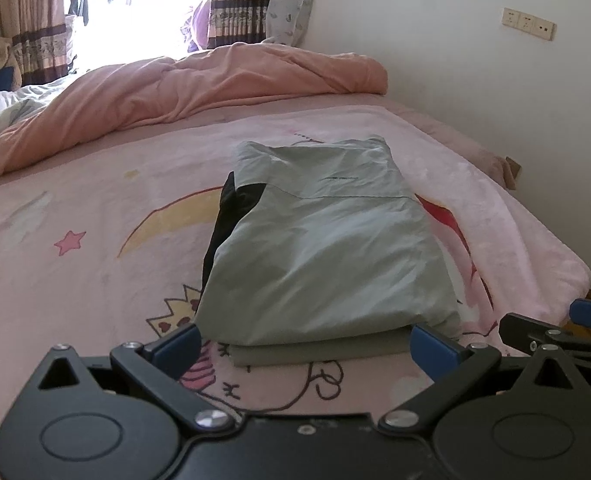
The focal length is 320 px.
* **depth order the point at (161, 16) vs the point at (249, 76) - farther:** point at (161, 16)
* **measured depth of the pink blanket at pixel (84, 233) (meters):** 0.384
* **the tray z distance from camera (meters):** Not visible
* **black inner panel in view:** Yes
* **the point at (185, 46) or the point at (582, 246) in front:** point at (582, 246)
* **depth to the folded pale grey-green garment at pixel (327, 242) (meters):** 0.351
